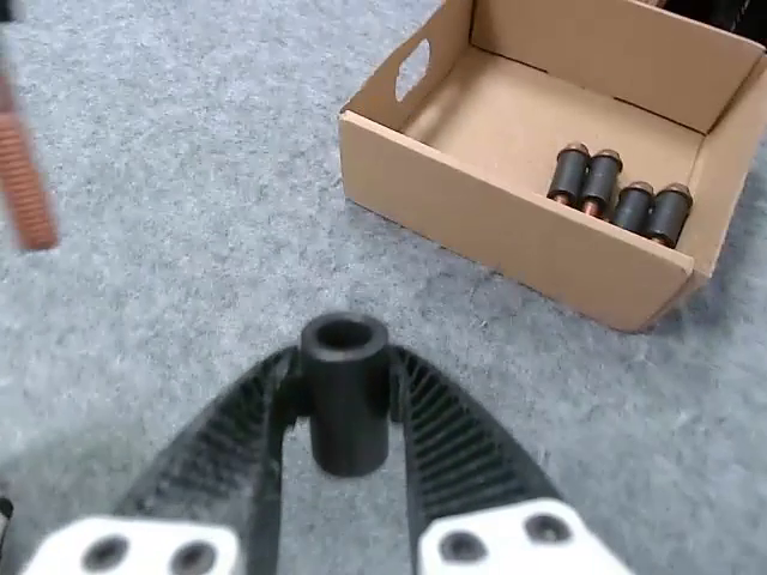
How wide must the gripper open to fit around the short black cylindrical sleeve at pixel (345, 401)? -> I'd say 1.9 cm.
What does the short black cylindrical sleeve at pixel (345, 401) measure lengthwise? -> Maybe 3.9 cm.
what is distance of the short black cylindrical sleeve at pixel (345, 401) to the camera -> Close to 12.1 cm.
